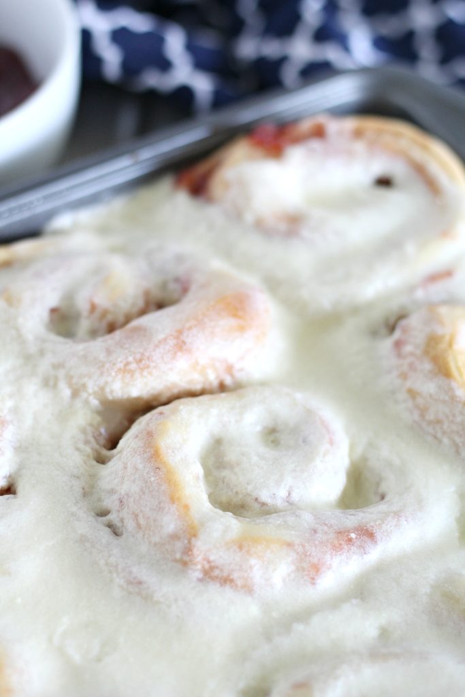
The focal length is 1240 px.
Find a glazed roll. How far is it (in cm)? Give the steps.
Location: (255, 494)
Endpoints: (102, 469), (442, 519)
Span in pixels = √((442 - 102)² + (519 - 469)²) = 344 px
Real span ≈ 8.0 cm
Depth = focal length · real span / span in pixels = 1240 · 8.0 / 344 = 28.8 cm
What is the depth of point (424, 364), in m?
0.316
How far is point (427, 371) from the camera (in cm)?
31.4
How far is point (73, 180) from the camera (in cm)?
36.6
